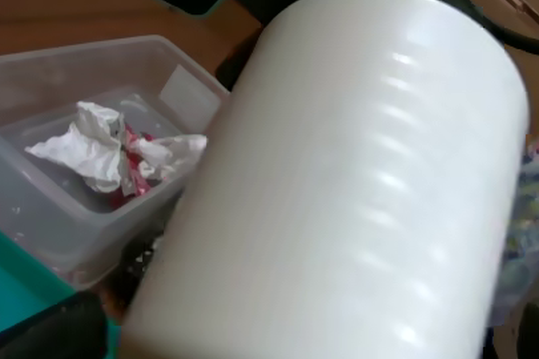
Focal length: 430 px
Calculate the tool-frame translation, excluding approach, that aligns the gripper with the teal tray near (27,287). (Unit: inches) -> Left 9.5 inches, then down 7.1 inches
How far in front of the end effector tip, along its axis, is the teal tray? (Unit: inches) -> 8.1 inches
